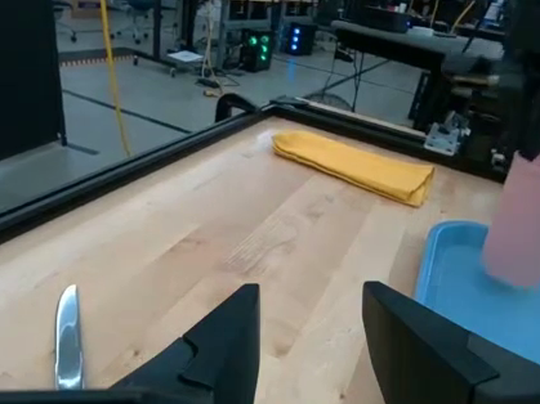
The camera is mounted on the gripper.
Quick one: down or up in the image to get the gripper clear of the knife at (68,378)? up
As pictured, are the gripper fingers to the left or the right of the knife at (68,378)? right
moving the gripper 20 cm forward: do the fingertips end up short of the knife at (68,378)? no
